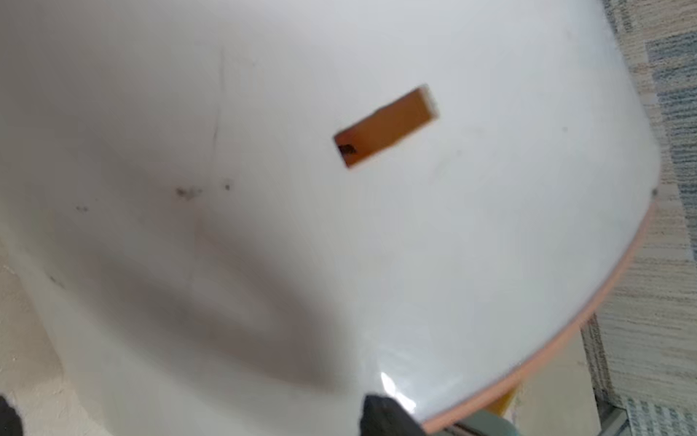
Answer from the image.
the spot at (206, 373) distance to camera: 11.4 cm
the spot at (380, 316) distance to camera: 11.2 cm
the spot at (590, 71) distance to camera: 13.3 cm
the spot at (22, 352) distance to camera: 24.5 cm
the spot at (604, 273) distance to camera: 13.8 cm
